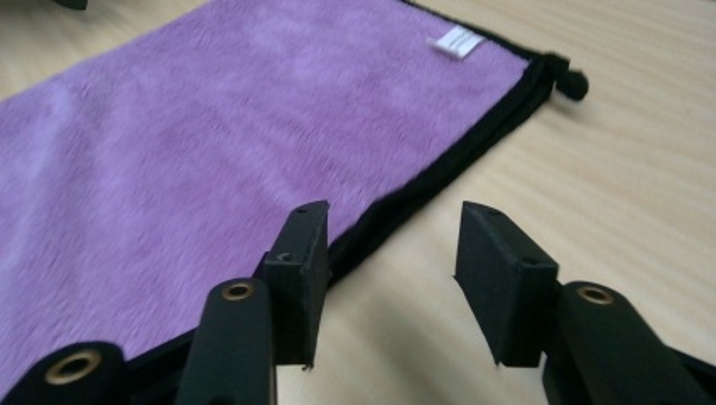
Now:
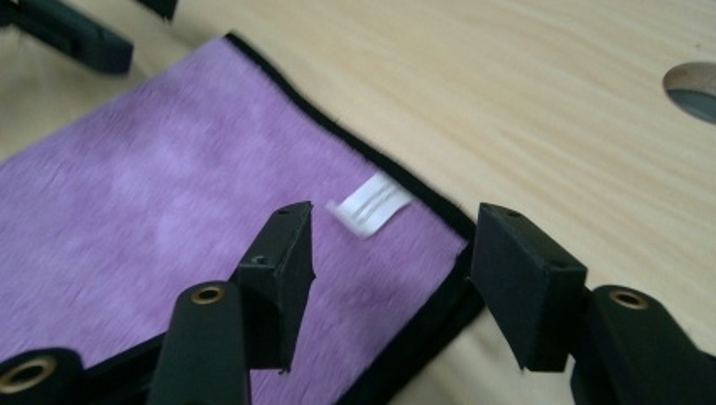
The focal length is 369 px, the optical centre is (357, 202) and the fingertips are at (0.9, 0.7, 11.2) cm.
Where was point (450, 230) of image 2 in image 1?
[516, 56]
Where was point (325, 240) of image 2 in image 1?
[426, 64]
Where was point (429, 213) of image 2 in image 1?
[500, 46]
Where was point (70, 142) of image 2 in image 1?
[210, 14]
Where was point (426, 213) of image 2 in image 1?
[498, 46]
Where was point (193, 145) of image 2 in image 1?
[308, 17]
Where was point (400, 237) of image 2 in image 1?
[481, 60]
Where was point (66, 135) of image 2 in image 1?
[207, 10]
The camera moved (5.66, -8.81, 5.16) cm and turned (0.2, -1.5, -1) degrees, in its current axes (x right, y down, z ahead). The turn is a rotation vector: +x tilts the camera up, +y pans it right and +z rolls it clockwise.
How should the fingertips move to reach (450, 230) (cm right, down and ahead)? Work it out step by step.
Match in image 1: (516, 56)
Lens distortion: small
With the camera's turn undone = (516, 56) rotated by (-0.2, 1.5, 1) degrees = (530, 59)
Shift in y = 59 - 230 = -171 px
Pixels from centre = 59 - 202 = -143 px
Depth = (focal length * move down - pixels from centre * move ahead) / shift = (369 * (-8.81) - (-143) * 5.16) / (-171) = (-3250.89 - (-737.88)) / (-171) = -2513.01 / (-171) = 14.7 cm
Right of the camera = (x - centre x) * depth / focal length = (450 - 357) * 14.7 / 369 = 3.7 cm
Down from the camera = (y - centre y) * depth / focal length = (230 - 202) * 14.7 / 369 = 1.1 cm
From the fingertips = (right, down, depth) - fingertips = (3.7, 1.1, 14.7) - (0.9, 0.7, 11.2) = (2.8, 0.4, 3.5) cm
If I closed now, would that point be between the fingertips? no
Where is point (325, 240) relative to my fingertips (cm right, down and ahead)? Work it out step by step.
Match in image 1: (426, 64)
Lens distortion: small
With the camera's turn undone = (426, 64) rotated by (-0.2, 1.5, 1) degrees = (438, 66)
Shift in y = 66 - 240 = -174 px
Pixels from centre = 66 - 202 = -136 px
Depth = (focal length * move down - pixels from centre * move ahead) / shift = (369 * (-8.81) - (-136) * 5.16) / (-174) = (-3250.89 - (-701.76)) / (-174) = -2549.13 / (-174) = 14.7 cm
Right of the camera = (x - centre x) * depth / focal length = (325 - 357) * 14.7 / 369 = -1.3 cm
Down from the camera = (y - centre y) * depth / focal length = (240 - 202) * 14.7 / 369 = 1.5 cm
From the fingertips = (right, down, depth) - fingertips = (-1.3, 1.5, 14.7) - (0.9, 0.7, 11.2) = (-2.2, 0.8, 3.5) cm
If I closed now, would that point be between the fingertips? no
